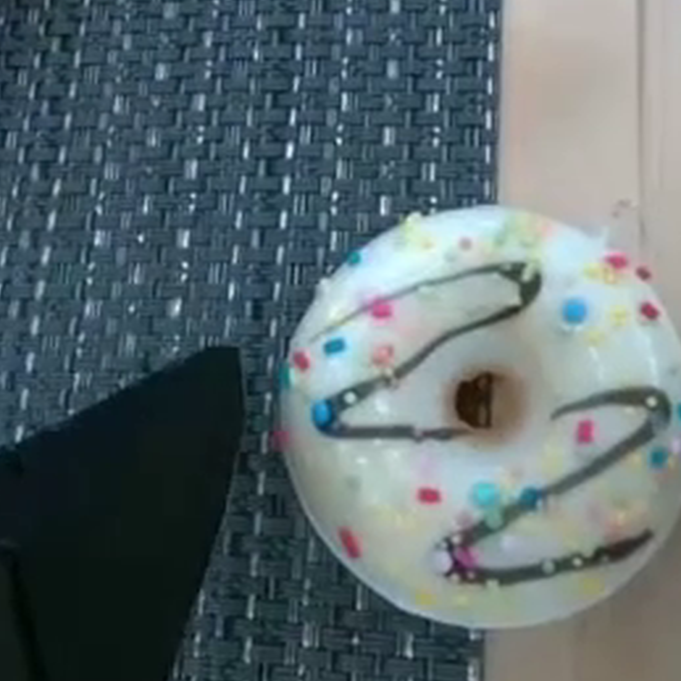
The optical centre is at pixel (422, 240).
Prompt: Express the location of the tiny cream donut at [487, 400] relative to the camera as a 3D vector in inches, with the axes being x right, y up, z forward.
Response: [0.3, -0.7, 4.0]

